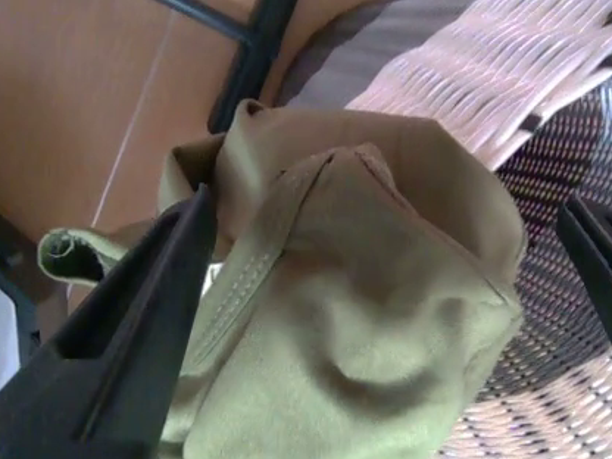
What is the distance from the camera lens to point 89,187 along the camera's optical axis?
1.745ft

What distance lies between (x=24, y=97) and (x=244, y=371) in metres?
0.47

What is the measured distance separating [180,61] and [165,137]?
8.3 cm

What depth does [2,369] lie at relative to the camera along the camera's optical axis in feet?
1.19

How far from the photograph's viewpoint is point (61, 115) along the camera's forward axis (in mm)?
501

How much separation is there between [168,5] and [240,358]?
0.44 meters

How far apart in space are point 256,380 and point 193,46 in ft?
1.45

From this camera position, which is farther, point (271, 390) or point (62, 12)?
point (62, 12)

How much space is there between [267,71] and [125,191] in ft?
0.67

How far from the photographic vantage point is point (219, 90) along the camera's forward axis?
1.758ft

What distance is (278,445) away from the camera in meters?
0.14

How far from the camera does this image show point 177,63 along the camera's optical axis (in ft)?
1.66

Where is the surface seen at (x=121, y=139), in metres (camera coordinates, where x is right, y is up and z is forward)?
(-0.194, 0.096, 0.523)

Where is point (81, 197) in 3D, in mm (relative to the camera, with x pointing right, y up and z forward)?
(-239, 34, 535)

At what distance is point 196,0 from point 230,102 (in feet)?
0.34

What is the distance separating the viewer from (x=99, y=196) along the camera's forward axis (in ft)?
1.77

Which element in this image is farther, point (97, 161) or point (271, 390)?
point (97, 161)

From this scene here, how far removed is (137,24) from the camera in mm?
483

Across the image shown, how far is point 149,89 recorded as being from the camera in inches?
20.01

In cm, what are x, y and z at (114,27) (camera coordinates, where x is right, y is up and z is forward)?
(-18.5, 19.7, 47.9)
